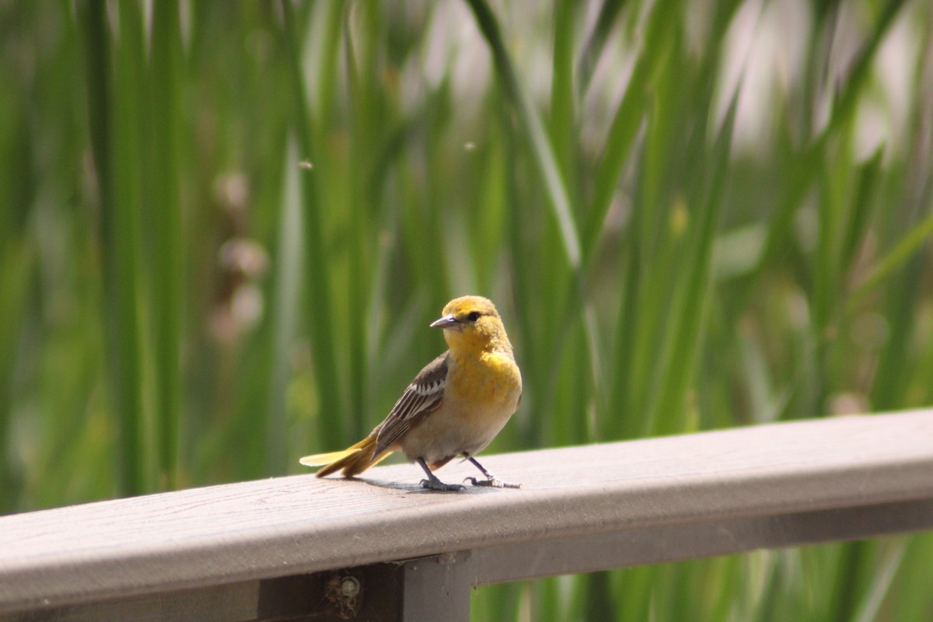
- In this picture, how far from the camera is the spot at pixel (535, 336)? Roughly is fine.
- roughly 1.07 metres
- In this picture, how far from the camera is the spot at pixel (871, 467)? Roughly is fine.
- roughly 0.95 metres
- In this picture, how far from the camera is the bird at (445, 402)? Roughly is fine.
- roughly 1.01 metres
- In this picture, how far from the camera is the spot at pixel (124, 252)? Roughly is fine.
- roughly 0.94 metres
- In this picture, how far from the camera is the spot at pixel (623, 422)? Roughly is fine.
- roughly 1.06 metres
- What's the straight distance from the spot at pixel (871, 467) over to the bird at (445, 402)? Roughly is fine.
- roughly 0.26 metres
